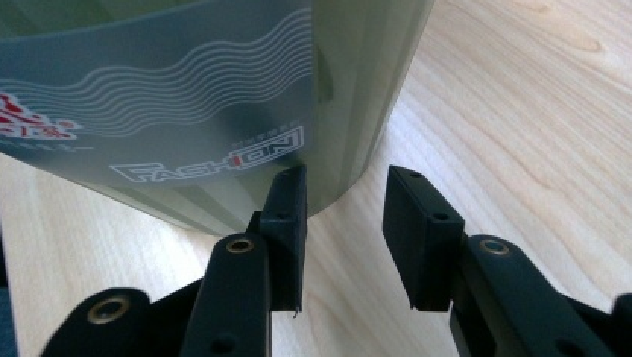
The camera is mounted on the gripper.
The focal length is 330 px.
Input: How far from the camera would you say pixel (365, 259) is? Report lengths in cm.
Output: 15.7 cm
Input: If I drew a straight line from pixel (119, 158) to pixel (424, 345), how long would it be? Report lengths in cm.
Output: 13.5 cm
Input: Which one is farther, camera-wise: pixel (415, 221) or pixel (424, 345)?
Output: Pixel (424, 345)
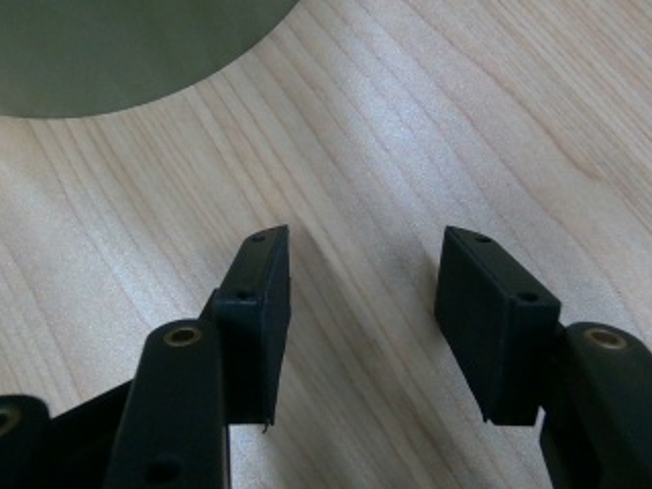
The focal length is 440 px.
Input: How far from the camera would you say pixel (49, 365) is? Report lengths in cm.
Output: 11.0 cm
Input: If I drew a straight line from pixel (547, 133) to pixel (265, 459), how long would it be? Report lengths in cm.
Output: 11.2 cm
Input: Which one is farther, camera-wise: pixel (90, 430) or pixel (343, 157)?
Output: Pixel (343, 157)
